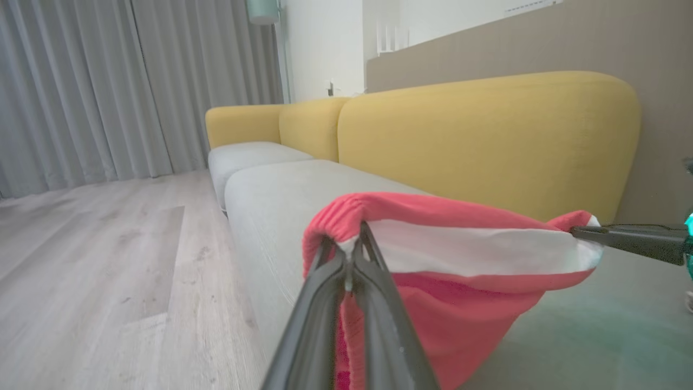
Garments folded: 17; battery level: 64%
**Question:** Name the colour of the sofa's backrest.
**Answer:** The sofa's backrest is yellow.

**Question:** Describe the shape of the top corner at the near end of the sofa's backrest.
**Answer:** Smoothly rounded

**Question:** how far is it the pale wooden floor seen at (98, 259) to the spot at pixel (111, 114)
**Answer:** About 212 centimetres.

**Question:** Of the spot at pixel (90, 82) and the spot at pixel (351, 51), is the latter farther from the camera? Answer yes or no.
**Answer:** No.

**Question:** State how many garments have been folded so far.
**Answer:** So far, 17 garments have been folded.

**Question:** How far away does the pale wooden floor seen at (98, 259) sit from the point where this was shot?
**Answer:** About 118 centimetres.

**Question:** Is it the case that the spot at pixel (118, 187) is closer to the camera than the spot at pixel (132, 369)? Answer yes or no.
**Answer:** No.

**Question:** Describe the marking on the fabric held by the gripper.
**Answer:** A broad white stripe

